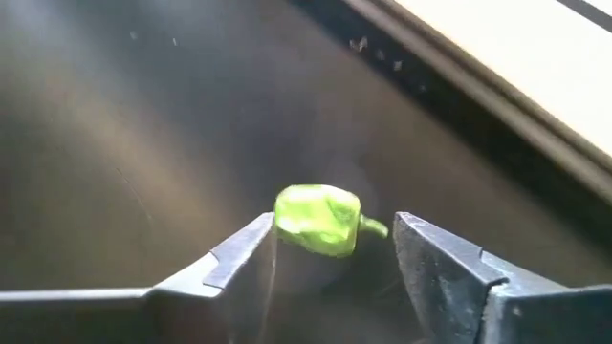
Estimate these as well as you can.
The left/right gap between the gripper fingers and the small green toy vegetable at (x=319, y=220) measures 0.8 centimeters left.
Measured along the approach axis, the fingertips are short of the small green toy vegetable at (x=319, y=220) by 0.7 centimeters.
